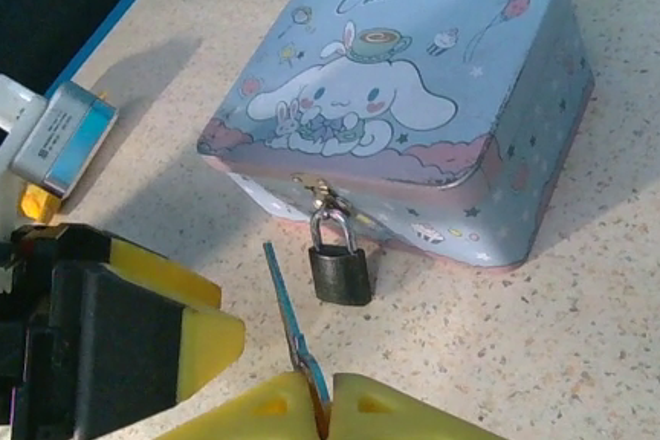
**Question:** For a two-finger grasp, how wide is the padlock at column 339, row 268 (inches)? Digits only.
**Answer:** 1.1

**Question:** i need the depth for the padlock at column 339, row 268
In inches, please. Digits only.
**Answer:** 11.7

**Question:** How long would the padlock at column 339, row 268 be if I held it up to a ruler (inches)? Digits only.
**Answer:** 2.0

